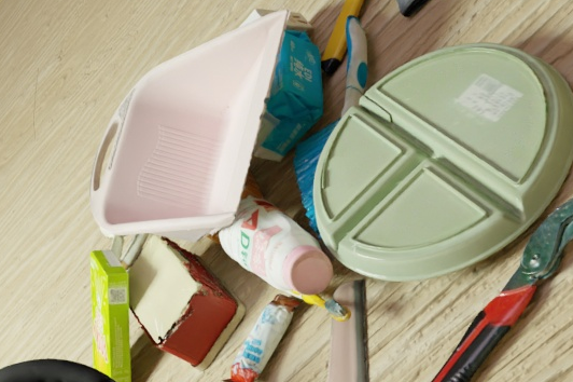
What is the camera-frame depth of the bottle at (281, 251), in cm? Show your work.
Edges: (235, 218), (327, 287)
Physical size across the line of sight ≈ 10.7 cm
Size in the image = √((327 - 235)² + (287 - 218)²) = 115 px
Focal length ≈ 990 px
Depth = focal length × physical size / size in the image = 990 × 10.7 / 115 = 92.1 cm
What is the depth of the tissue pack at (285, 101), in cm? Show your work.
Edges: (305, 30), (276, 159)
Physical size across the line of sight ≈ 14.6 cm
Size in the image = √((305 - 276)² + (159 - 30)²) = 132 px
Depth = focal length × physical size / size in the image = 990 × 14.6 / 132 = 109.5 cm
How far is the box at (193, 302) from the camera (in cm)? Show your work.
Edges: (128, 268), (229, 337)
Physical size across the line of sight ≈ 13.1 cm
Size in the image = √((229 - 128)² + (337 - 268)²) = 122 px
Depth = focal length × physical size / size in the image = 990 × 13.1 / 122 = 106.3 cm
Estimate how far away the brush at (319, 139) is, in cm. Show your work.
Edges: (362, 26), (301, 204)
Physical size across the line of sight ≈ 18.5 cm
Size in the image = √((362 - 301)² + (204 - 26)²) = 188 px
Depth = focal length × physical size / size in the image = 990 × 18.5 / 188 = 97.4 cm
